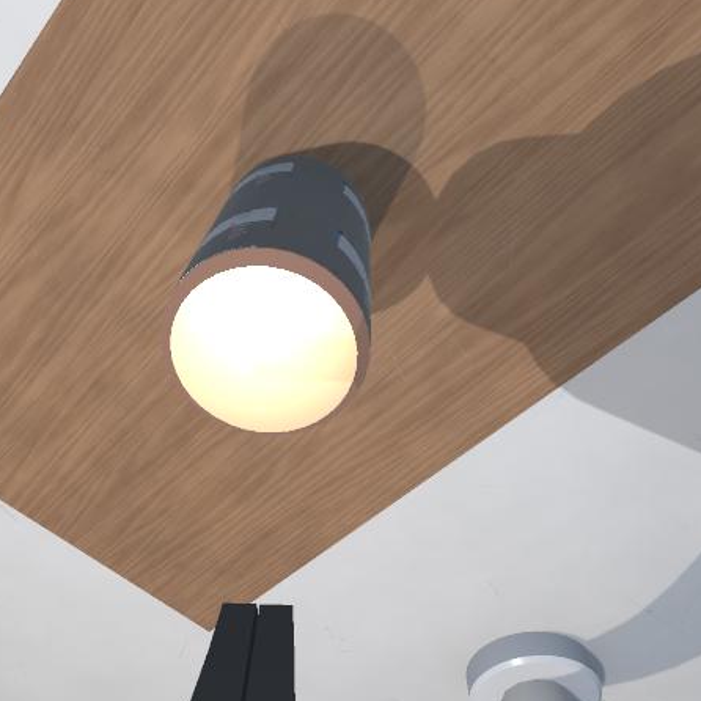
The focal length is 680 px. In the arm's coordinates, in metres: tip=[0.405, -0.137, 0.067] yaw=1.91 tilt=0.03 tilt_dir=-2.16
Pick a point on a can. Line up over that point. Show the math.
Can: at (275, 302)
Where the gripper would land: (307, 342)
Offset right in the picture ≈ -0.009 m
Offset up in the picture ≈ 0.013 m
Picture right, in the arm's axes = (cos(yaw), sin(yaw)) = (cos(1.91), sin(1.91)) = (-0.333, 0.943)
Picture up, in the arm's axes = (-sin(yaw), cos(yaw)) = (-0.943, -0.333)
Move = offset right * picture right + offset up * picture up = -0.009 * (-0.333, 0.943) + 0.013 * (-0.943, -0.333) = (-0.009, -0.013) m
Goal = tip + move = (0.405, -0.137) + (-0.009, -0.013) = (0.396, -0.150) m
Distance to move = sqrt((-0.009)^2 + (-0.013)^2) = 0.016 m
Lined up before moving (within 0.02 m)? 0.016 < 0.02, so yes
